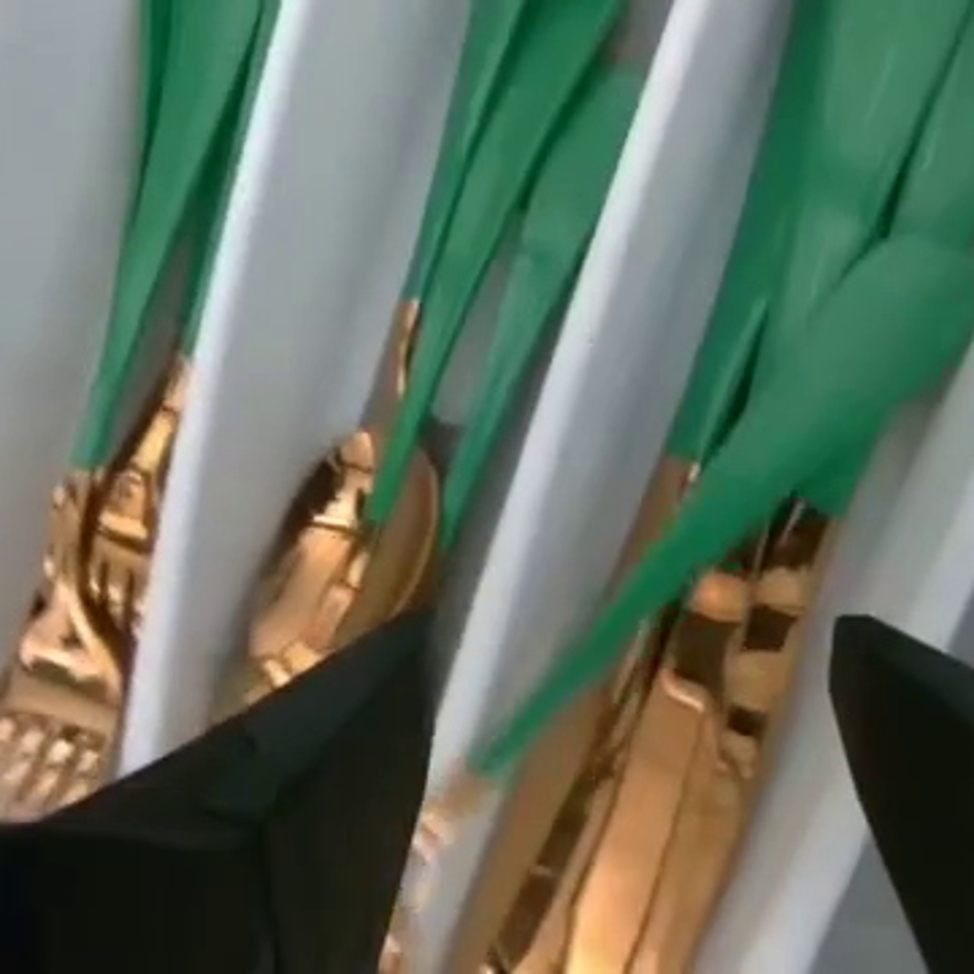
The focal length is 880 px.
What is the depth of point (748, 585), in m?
0.152
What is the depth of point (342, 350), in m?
0.167
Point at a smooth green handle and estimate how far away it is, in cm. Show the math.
Position in the image: (566, 201)
Endpoints: (453, 542), (610, 70)
Span in pixels = sqrt((610 - 453)^2 + (542 - 70)^2) = 497 px
Actual span ≈ 8.9 cm
Distance = focal length * actual span / span in pixels = 880 * 8.9 / 497 = 15.8 cm
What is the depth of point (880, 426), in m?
0.145
